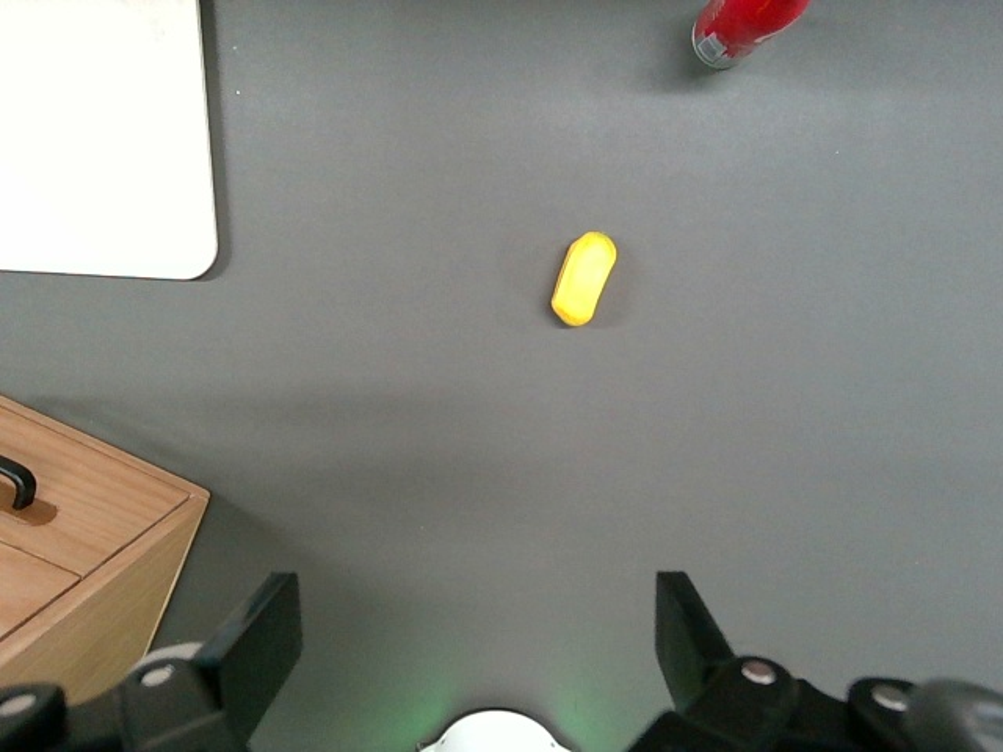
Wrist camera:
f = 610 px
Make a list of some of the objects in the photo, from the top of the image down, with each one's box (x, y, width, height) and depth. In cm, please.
white board: [0, 0, 218, 279], 53.6 cm
yellow plastic object: [552, 232, 65, 94], 51.1 cm
wooden drawer box: [0, 396, 208, 307], 47.6 cm

